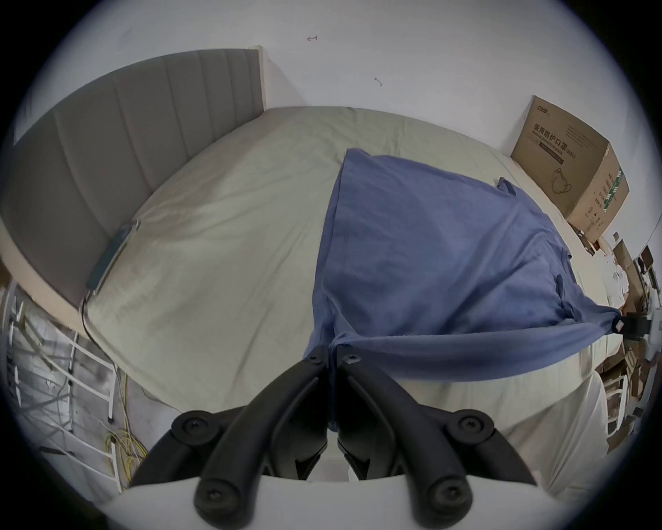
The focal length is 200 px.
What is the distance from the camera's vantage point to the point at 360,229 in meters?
0.252

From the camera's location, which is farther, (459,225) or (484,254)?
(459,225)

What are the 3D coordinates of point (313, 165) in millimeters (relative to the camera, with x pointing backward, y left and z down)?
(-354, 34, -198)

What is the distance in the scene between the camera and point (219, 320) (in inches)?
6.95

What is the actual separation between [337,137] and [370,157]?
161 mm

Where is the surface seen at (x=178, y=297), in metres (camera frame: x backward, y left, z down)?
(-0.186, 0.181, 0.038)

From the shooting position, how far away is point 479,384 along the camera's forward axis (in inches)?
5.70

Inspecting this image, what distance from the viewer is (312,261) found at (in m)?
0.225

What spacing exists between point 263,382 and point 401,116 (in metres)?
1.115

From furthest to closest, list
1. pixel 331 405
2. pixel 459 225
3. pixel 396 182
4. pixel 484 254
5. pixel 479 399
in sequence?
1. pixel 396 182
2. pixel 459 225
3. pixel 484 254
4. pixel 479 399
5. pixel 331 405

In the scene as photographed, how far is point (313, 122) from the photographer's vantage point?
0.553 m

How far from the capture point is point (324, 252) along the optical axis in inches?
9.08

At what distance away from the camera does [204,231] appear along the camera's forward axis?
24.6 cm

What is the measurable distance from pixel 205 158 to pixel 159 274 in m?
0.383

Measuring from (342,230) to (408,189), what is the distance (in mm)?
165

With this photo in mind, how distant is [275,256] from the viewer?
226 mm

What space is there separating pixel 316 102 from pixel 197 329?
3.552 feet

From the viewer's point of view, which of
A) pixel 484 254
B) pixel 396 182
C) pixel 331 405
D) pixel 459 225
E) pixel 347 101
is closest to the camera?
pixel 331 405

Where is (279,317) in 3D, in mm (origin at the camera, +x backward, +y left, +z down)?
(-184, 51, 50)

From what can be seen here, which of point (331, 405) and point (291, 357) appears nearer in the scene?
point (331, 405)

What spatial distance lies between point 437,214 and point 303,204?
0.704 ft

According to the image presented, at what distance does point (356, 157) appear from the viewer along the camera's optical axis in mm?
373

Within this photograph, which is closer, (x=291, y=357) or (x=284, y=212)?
(x=291, y=357)
